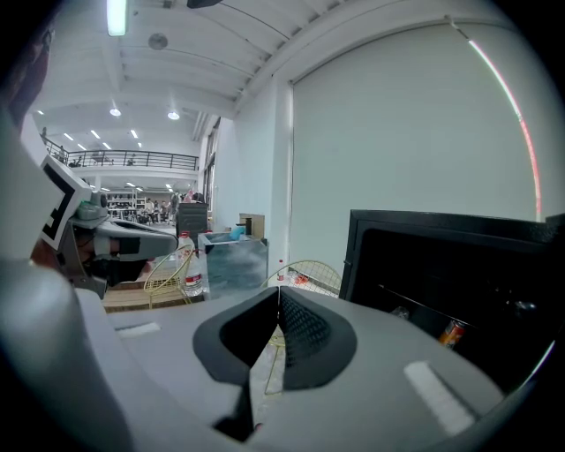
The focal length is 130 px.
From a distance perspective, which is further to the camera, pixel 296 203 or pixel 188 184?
pixel 188 184

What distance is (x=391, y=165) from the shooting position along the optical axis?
639mm

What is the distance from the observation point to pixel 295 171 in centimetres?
127.2

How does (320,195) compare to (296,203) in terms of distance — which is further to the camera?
(296,203)

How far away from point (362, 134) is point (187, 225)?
2.57 metres

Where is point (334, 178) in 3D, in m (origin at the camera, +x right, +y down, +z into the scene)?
(0.428, -0.315, 0.958)

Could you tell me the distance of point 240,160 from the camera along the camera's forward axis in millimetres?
1759

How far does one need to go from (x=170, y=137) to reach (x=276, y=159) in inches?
300.94

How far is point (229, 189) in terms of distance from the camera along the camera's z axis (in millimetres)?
2111

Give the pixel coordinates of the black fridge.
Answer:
(415,225)

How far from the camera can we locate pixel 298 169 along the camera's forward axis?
1.23 metres

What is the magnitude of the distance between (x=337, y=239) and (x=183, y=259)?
5.177ft

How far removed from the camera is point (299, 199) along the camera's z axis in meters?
1.24

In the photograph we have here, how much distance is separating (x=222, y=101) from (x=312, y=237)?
2589 millimetres

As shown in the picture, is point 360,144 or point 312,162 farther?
point 312,162

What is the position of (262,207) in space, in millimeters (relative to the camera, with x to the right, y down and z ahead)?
(-149, -127, 1297)

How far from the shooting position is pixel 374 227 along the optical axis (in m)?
0.23

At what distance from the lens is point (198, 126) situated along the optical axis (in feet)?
15.72
